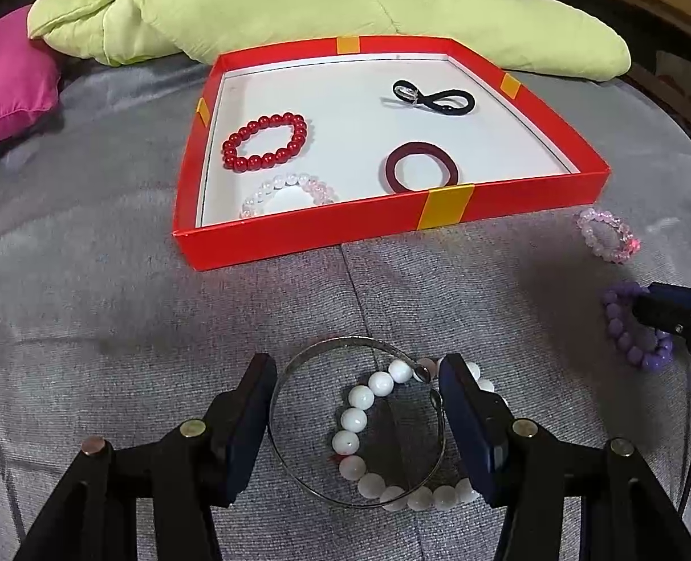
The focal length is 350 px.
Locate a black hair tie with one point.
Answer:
(431, 99)

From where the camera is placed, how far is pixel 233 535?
3.89 inches

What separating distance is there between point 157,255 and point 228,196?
0.057 m

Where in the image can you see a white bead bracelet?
[356, 420]

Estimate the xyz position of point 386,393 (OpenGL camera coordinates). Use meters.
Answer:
(0.016, -0.044, -0.129)

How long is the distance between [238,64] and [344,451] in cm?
36.6

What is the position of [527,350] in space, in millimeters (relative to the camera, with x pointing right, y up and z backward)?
(82, -32, -140)

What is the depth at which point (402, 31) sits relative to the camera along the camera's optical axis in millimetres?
321

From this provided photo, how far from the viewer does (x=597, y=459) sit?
0.061 m

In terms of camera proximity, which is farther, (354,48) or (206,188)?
(354,48)

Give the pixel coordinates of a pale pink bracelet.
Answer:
[286, 193]

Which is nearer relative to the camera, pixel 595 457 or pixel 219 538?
pixel 595 457

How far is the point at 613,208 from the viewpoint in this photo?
7.76 inches

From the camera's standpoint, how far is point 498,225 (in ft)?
0.607

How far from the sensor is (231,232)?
154mm

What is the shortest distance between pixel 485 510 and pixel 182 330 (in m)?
0.150

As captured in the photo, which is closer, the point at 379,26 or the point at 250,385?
the point at 250,385

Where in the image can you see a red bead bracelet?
[265, 141]

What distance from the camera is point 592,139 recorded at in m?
0.259

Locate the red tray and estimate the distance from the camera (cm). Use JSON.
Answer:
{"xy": [298, 235], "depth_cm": 16.5}

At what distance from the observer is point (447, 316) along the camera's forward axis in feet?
0.499

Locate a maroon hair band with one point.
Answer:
(419, 168)

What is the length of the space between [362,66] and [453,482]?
0.362 metres
